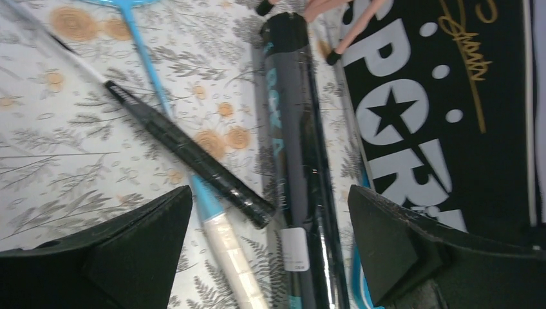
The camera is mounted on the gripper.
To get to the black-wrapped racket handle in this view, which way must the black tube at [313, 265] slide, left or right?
Left.

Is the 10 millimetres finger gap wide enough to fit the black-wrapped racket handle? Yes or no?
No.

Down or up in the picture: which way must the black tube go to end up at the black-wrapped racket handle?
Up.

